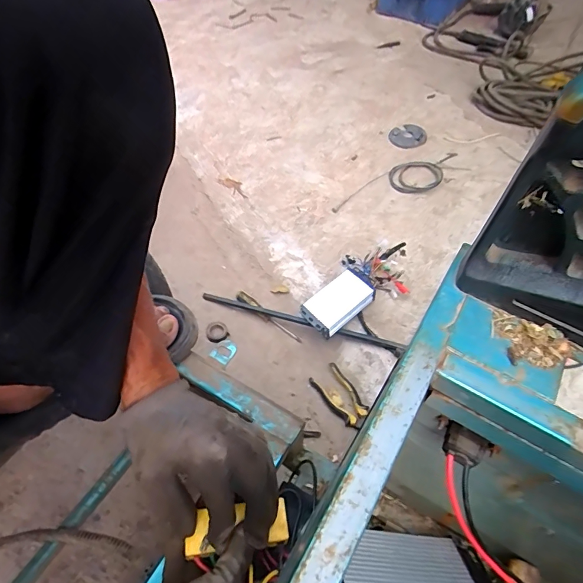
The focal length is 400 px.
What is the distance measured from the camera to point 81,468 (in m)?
0.738

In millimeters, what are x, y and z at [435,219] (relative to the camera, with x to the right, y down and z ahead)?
(393, -196, 1085)

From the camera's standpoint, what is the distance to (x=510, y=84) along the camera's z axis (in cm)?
144.7

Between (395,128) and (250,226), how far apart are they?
57.0 centimetres

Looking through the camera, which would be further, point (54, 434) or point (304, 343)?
point (304, 343)

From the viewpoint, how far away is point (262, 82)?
1.474 meters

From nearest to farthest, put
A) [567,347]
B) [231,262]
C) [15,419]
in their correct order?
1. [567,347]
2. [15,419]
3. [231,262]

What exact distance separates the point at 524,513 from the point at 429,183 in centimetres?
98.7

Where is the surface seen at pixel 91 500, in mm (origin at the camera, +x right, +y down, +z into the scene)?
(-242, 253, 481)

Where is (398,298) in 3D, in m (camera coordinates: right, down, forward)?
(0.253, 0.016, 0.940)

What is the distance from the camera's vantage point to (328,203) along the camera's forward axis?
1.151 m

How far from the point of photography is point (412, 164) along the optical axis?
1198mm

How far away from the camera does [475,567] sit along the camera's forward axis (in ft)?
1.294

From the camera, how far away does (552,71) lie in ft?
4.854

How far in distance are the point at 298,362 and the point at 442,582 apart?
1.836 ft

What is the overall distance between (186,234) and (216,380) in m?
0.737

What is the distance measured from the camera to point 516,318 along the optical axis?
0.875ft

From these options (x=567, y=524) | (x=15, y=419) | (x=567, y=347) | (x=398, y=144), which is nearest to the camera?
(x=567, y=347)

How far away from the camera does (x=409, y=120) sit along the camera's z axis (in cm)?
132.0

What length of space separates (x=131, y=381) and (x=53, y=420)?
16.5cm

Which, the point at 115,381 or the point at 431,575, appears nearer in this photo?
the point at 115,381

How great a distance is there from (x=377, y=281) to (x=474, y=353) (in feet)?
2.333

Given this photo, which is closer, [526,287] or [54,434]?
[526,287]
